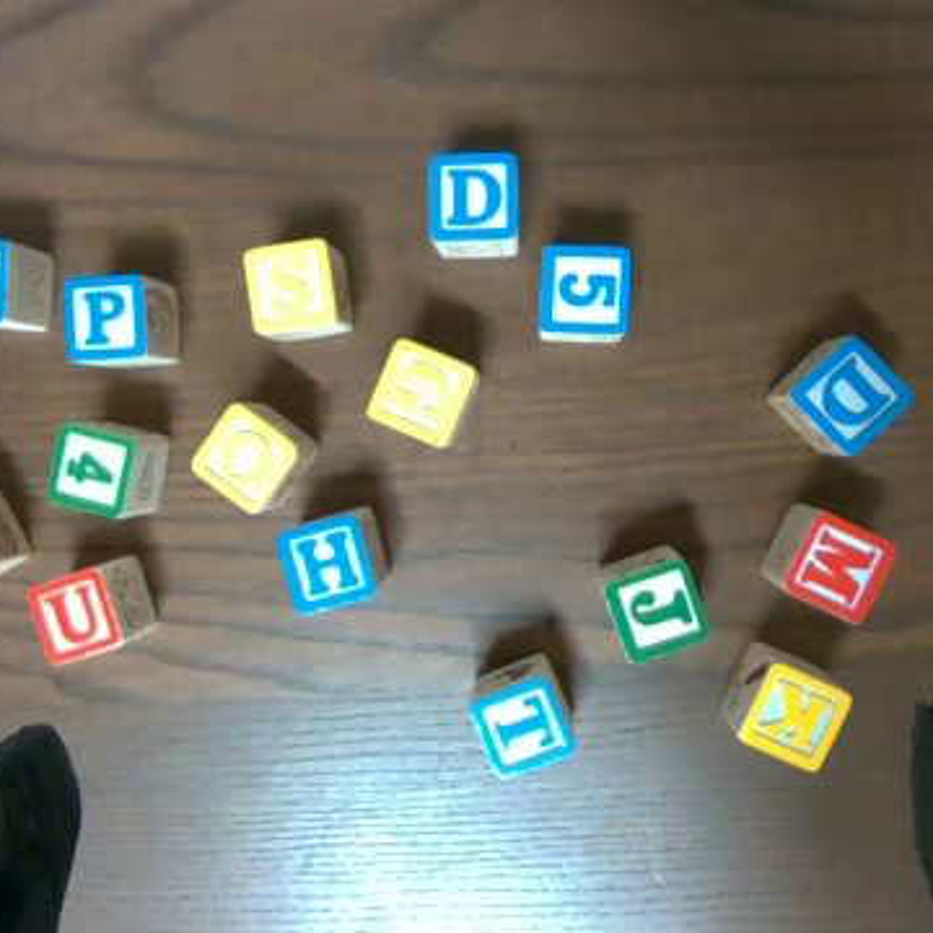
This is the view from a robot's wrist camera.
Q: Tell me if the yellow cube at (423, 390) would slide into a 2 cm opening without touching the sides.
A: Nope
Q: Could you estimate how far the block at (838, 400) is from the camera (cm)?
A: 28.2 cm
